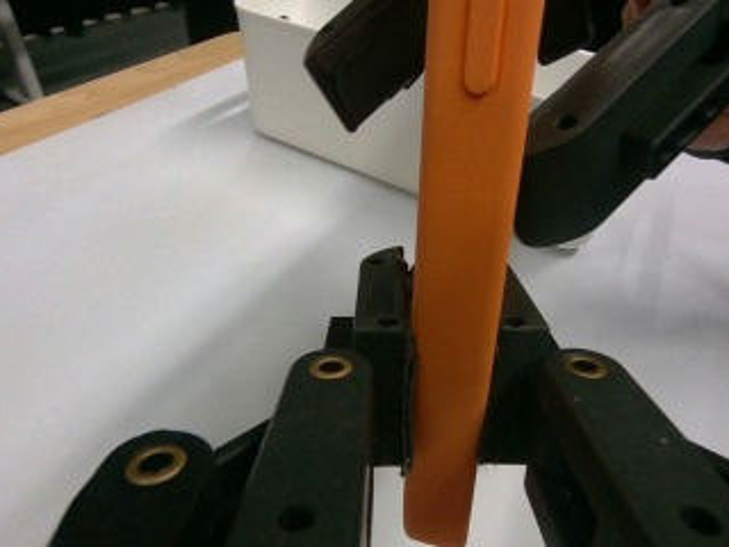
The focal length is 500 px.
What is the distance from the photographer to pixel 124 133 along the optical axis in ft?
1.249

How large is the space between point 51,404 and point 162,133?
236mm

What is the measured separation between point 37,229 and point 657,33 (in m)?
0.325

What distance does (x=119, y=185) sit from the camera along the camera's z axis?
1.092 ft

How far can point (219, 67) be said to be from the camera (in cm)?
48.4

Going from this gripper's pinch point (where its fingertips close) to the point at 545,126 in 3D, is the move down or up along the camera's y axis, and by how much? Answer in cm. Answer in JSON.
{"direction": "up", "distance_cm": 3.0}

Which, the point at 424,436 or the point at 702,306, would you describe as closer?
the point at 424,436

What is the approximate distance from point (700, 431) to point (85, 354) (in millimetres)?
296

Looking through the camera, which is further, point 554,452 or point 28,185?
point 28,185

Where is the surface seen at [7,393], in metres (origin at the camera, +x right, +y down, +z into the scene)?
(-0.154, 0.052, 0.218)

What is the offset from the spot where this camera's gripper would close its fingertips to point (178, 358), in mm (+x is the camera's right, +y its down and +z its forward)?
(-102, 33, 125)

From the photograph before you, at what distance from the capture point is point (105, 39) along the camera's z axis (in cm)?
208.7

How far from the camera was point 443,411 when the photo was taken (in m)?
0.080

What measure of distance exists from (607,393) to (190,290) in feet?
0.788

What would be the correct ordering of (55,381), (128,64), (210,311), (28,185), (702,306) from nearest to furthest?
(55,381)
(210,311)
(702,306)
(28,185)
(128,64)

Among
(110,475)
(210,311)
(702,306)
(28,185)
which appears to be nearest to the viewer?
(110,475)

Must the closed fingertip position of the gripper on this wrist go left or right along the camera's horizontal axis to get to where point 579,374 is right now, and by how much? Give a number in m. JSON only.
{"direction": "right", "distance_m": 0.017}

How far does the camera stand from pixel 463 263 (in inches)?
2.71

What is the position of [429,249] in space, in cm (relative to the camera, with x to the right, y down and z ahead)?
(0.9, -0.3, 6.9)

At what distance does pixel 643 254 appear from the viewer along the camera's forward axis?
0.327 meters

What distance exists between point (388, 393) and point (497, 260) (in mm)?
28

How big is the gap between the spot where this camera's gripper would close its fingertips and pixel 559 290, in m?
0.209

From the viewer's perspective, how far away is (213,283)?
27.5cm

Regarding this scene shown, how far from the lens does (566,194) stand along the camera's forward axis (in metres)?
0.077

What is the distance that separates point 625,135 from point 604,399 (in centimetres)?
4.0

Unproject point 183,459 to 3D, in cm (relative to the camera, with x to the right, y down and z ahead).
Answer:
(-2.2, 2.2, 6.0)

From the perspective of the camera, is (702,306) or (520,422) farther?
(702,306)
